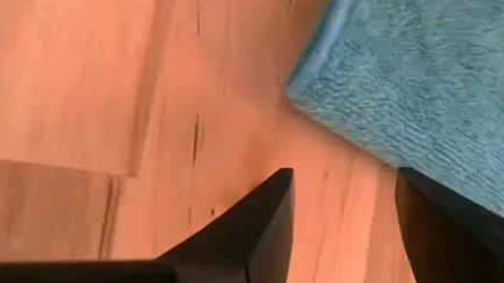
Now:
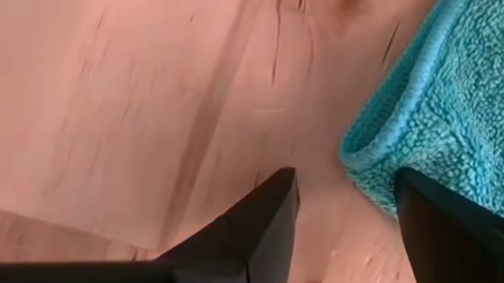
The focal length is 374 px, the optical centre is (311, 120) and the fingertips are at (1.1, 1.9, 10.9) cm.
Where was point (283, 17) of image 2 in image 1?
out of view
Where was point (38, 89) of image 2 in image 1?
[9, 66]
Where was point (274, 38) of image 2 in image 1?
out of view
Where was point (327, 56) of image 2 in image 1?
[241, 7]
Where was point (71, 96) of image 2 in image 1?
[38, 68]
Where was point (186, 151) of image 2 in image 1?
[138, 97]
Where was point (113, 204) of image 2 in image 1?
[86, 144]
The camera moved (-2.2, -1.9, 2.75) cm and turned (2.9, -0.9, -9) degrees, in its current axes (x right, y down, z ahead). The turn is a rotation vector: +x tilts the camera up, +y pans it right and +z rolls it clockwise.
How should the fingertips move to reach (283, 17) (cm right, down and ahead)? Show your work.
In image 1: out of view, so can't triangulate
Depth ≈ 11.0 cm
Right of the camera = (x - centre x) × depth / focal length = (283 - 311) × 11.0 / 374 = -0.8 cm
Down from the camera = (y - centre y) × depth / focal length = (17 - 120) × 11.0 / 374 = -3.0 cm
From the fingertips = (right, down, depth) - fingertips = (-0.8, -3.0, 11.0) - (1.1, 1.9, 10.9) = (-1.9, -4.9, 0.1) cm
Is that point where the fingertips would close? no
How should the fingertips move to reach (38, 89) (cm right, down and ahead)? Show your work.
In image 1: (9, 66)
Lens distortion: small
Corrected for the turn = (9, 66) rotated by (-2.9, 0.9, 9) degrees = (32, 41)
Shift in y = 41 - 89 = -48 px
Pixels from centre = 41 - 120 = -79 px
Depth = (focal length × move down - pixels from centre × move ahead) / shift = (374 × (-1.9) - (-79) × 2.75) / (-48) = (-710.6 - (-217.25)) / (-48) = -493.35 / (-48) = 10.3 cm
Right of the camera = (x - centre x) × depth / focal length = (38 - 311) × 10.3 / 374 = -7.5 cm
Down from the camera = (y - centre y) × depth / focal length = (89 - 120) × 10.3 / 374 = -0.9 cm
From the fingertips = (right, down, depth) - fingertips = (-7.5, -0.9, 10.3) - (1.1, 1.9, 10.9) = (-8.6, -2.8, -0.6) cm
Is that point where the fingertips would close? no
